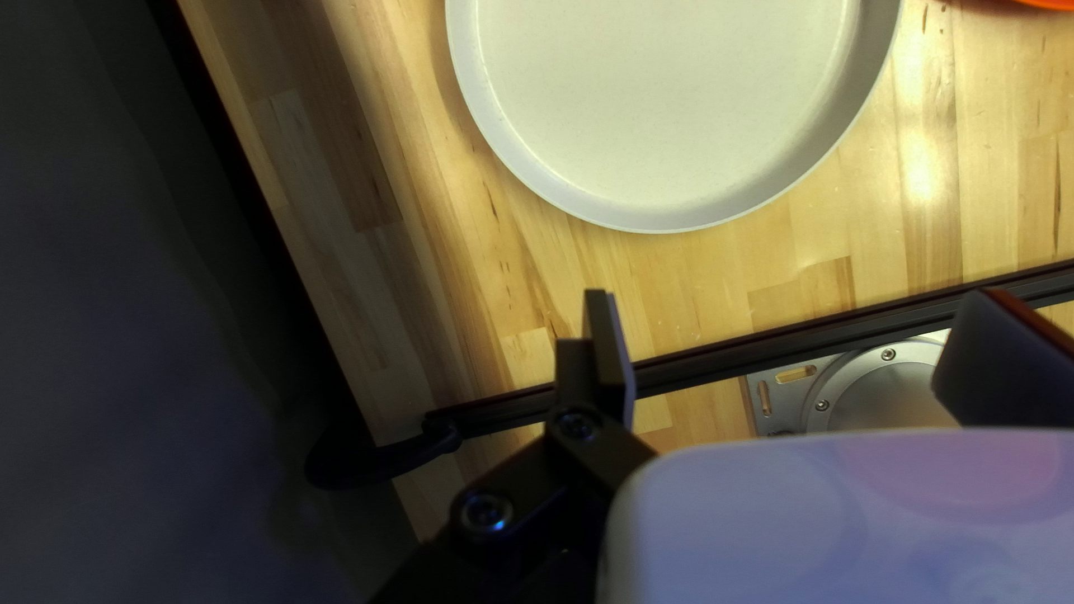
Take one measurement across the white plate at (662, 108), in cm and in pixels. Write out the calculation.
True size ≈ 22.5 cm
Edge pixels: (473, 116), (856, 116)
Apparent size = 856 − 473 = 383 px
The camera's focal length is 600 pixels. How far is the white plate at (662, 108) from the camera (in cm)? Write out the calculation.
Distance from the camera = focal length × true size / apparent size = 600 × 22.5 / 383 = 35.2 cm
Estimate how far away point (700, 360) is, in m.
0.421
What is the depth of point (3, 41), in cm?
34.7
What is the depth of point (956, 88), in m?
0.356
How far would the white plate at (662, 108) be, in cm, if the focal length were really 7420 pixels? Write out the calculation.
Distance from the camera = focal length × true size / apparent size = 7420 × 22.5 / 383 = 435.9 cm
